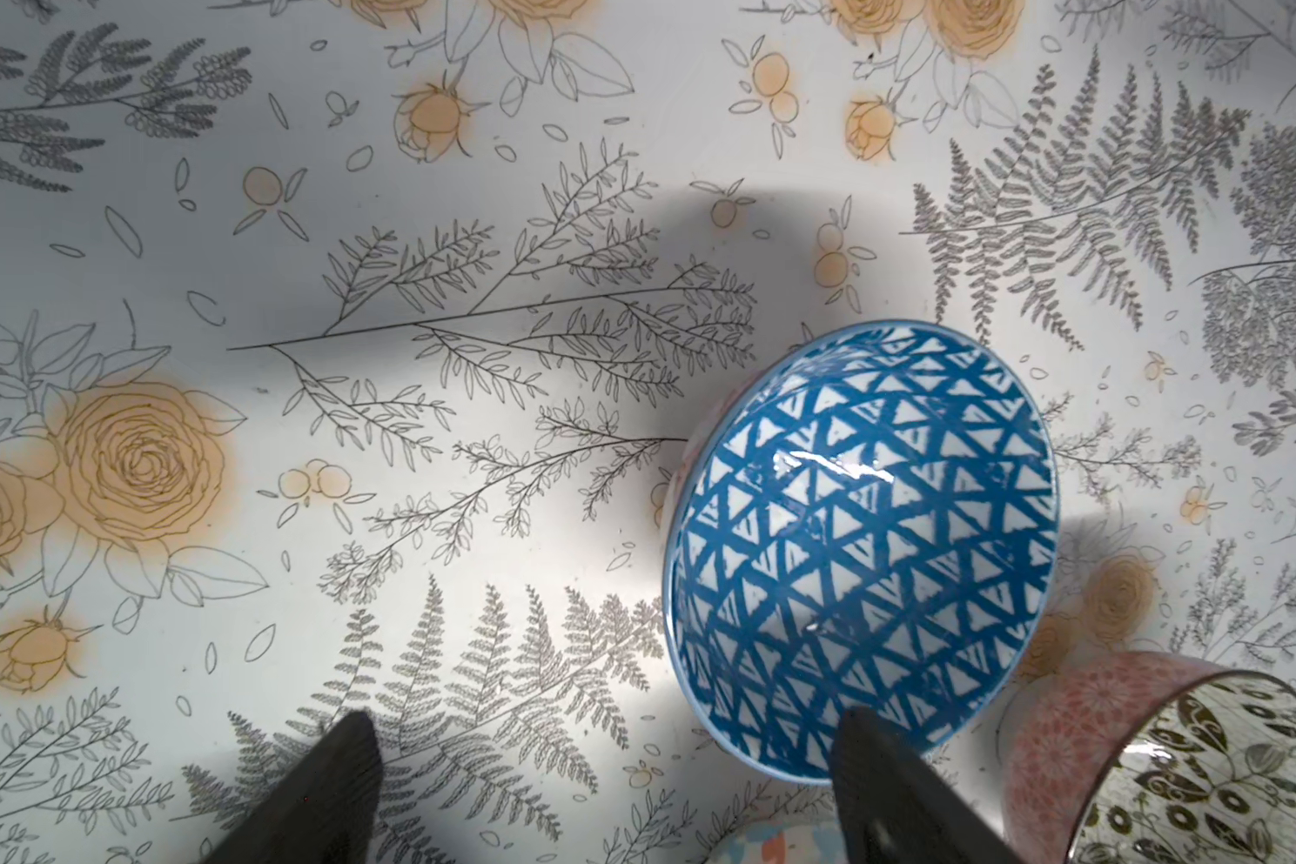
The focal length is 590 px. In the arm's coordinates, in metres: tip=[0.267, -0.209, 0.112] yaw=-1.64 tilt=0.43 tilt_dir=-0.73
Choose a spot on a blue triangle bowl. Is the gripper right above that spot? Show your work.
Blue triangle bowl: at (860, 554)
Spot straight below the gripper: (517, 531)
Gap right in the picture ~ 0.114 m
Gap up in the picture ~ -0.012 m
Picture right, in the arm's axes = (cos(yaw), sin(yaw)) = (cos(-1.64), sin(-1.64)) = (-0.069, -0.998)
Picture up, in the arm's axes = (-sin(yaw), cos(yaw)) = (0.998, -0.069)
Move = gap right * picture right + gap up * picture up = 0.114 * (-0.069, -0.998) + (-0.012) * (0.998, -0.069) = (-0.020, -0.113) m
Target = tip + move = (0.267, -0.209) + (-0.020, -0.113) = (0.247, -0.322) m
Length of the move = sqrt((-0.020)**2 + (-0.113)**2) = 0.115 m
Lined up (within 0.02 m)? 0.115 >= 0.02, so no
